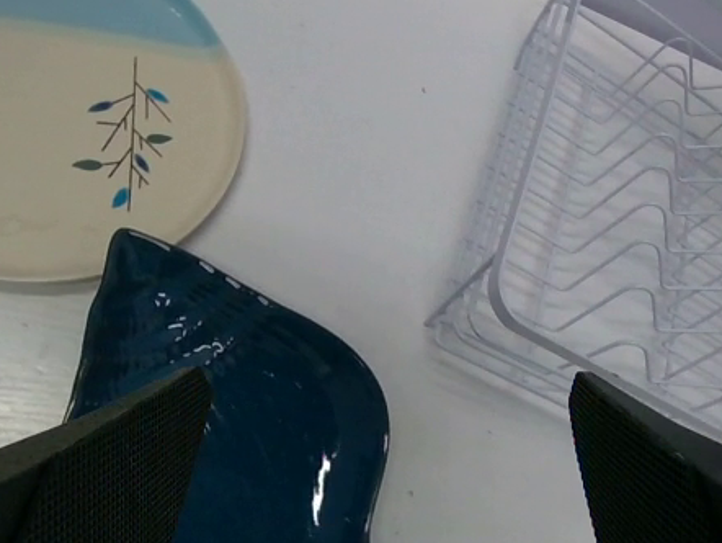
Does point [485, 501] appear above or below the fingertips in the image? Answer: In the image, point [485, 501] is below the fingertips.
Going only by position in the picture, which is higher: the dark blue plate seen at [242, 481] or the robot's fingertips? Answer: In the picture, the robot's fingertips appear higher than the dark blue plate seen at [242, 481].
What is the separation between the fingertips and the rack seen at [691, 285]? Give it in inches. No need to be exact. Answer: It's 17 inches.
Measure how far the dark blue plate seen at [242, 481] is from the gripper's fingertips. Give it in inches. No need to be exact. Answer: 7 inches.
